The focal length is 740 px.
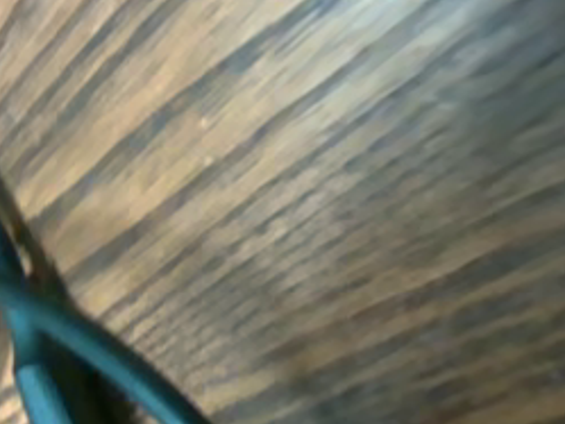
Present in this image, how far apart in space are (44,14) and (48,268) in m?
0.038

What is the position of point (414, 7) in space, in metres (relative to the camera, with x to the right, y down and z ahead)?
(0.013, -0.020, 0.074)

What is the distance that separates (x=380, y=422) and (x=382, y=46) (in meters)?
0.046

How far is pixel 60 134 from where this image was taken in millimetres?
102

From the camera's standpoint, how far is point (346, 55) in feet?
0.258

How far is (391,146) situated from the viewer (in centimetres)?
7.9

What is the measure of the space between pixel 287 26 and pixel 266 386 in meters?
0.047

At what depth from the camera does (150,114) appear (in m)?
0.093

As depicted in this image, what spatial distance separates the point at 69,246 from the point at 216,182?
0.098 ft

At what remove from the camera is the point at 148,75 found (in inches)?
3.61

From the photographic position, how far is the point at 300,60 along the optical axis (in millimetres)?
81

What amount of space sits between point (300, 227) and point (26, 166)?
0.147 ft

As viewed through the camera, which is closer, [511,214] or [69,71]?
[511,214]

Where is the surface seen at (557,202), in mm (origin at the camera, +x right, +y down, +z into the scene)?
(27, -1, 73)

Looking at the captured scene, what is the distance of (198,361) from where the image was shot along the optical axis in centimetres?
10.3

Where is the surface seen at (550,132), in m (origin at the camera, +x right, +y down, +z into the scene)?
(0.025, -0.007, 0.071)

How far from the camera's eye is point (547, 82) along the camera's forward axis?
70 millimetres

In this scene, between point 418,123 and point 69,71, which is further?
point 69,71

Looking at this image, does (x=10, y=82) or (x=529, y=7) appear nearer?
(x=529, y=7)

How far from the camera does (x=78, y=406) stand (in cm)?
10.3
